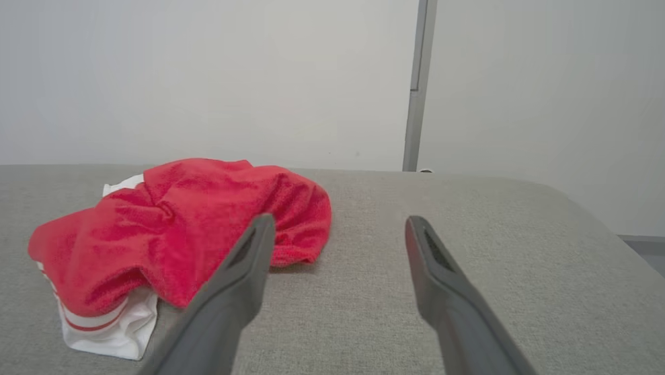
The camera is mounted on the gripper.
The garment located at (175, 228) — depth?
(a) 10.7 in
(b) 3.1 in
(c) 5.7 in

(a) 10.7 in

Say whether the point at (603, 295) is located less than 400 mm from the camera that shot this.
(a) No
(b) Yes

(b) Yes

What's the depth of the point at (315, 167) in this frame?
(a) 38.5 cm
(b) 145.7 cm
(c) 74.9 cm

(c) 74.9 cm

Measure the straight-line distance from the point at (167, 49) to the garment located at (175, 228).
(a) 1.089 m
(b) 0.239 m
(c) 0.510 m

(c) 0.510 m

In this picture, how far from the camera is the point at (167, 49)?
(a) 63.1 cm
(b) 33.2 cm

(a) 63.1 cm

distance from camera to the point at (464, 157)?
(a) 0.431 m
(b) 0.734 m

(b) 0.734 m

